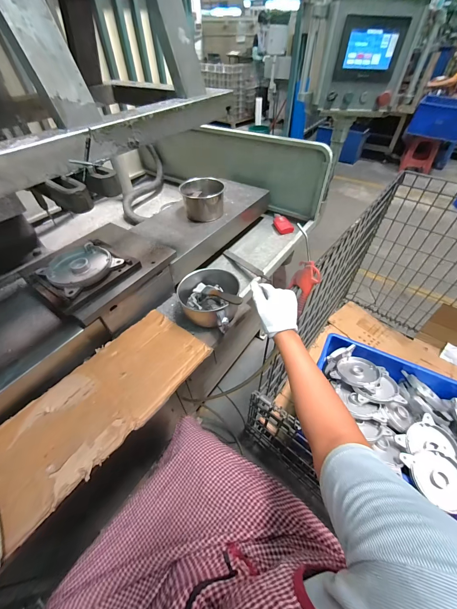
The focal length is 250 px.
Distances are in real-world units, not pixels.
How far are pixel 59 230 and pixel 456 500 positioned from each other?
1.667m

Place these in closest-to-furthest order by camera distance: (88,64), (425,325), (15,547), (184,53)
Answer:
(15,547) < (184,53) < (88,64) < (425,325)

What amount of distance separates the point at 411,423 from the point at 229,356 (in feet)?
2.377

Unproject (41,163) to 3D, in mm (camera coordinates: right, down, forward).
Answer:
(-232, -175, 304)

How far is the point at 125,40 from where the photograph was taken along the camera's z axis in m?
0.481

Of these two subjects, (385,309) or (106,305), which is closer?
(106,305)

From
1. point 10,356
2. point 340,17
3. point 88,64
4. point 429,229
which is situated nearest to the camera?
point 10,356

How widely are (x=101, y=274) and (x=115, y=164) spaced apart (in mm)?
812

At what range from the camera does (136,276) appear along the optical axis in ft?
1.970

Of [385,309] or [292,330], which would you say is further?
[385,309]

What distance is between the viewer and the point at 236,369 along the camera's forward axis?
4.564ft

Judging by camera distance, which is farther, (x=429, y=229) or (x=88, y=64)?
(x=429, y=229)

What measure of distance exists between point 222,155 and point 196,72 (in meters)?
0.699

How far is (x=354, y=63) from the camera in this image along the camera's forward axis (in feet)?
2.644

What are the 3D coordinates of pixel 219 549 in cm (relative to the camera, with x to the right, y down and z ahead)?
(-1.5, 39.8, 39.8)

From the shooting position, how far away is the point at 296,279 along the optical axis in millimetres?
563

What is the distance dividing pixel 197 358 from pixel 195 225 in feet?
1.622

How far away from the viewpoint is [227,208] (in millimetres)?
906

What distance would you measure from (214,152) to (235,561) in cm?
131.2

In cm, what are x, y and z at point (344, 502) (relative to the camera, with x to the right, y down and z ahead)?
(11.9, 20.3, 25.2)

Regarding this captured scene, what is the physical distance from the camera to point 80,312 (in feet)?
1.723

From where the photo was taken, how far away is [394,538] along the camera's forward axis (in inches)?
7.26

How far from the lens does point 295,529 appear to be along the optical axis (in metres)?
0.405
